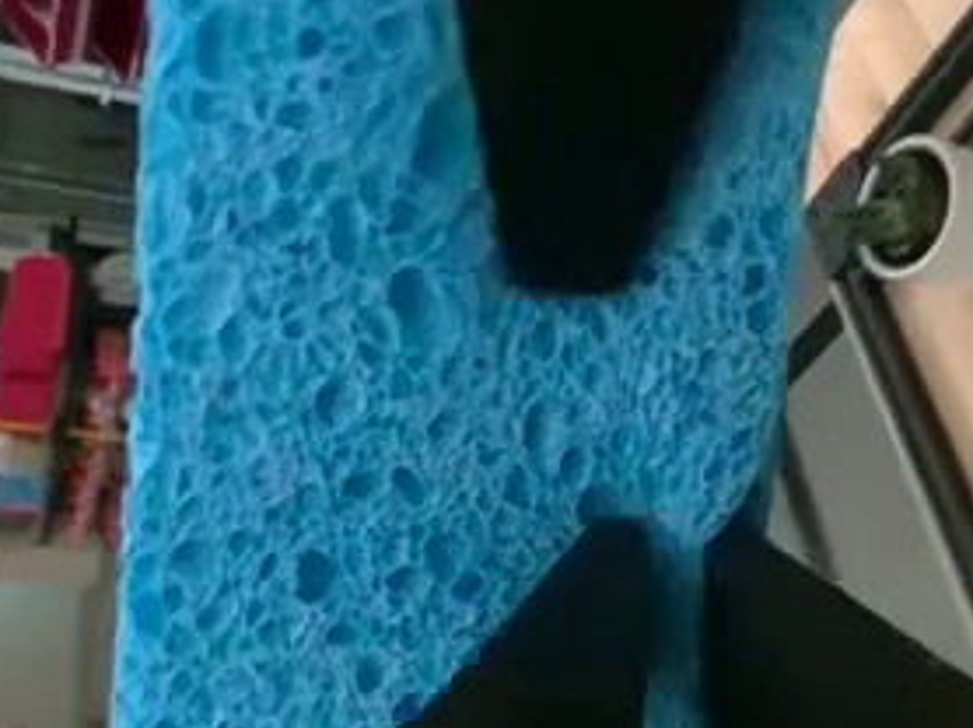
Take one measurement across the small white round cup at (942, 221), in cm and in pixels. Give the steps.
Actual size ≈ 7.3 cm
Edges: (931, 286), (957, 145)
Size in pixels = √((957 − 931)² + (286 − 145)²) = 143 px
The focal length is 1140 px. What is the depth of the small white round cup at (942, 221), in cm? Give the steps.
Depth = focal length × actual size ÷ size in pixels = 1140 × 7.3 ÷ 143 = 58.2 cm
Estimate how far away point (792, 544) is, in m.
2.141
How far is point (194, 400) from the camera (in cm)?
10.7
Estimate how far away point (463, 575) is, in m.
0.107
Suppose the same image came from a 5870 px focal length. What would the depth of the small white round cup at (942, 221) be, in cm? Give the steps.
Depth = focal length × actual size ÷ size in pixels = 5870 × 7.3 ÷ 143 = 299.7 cm
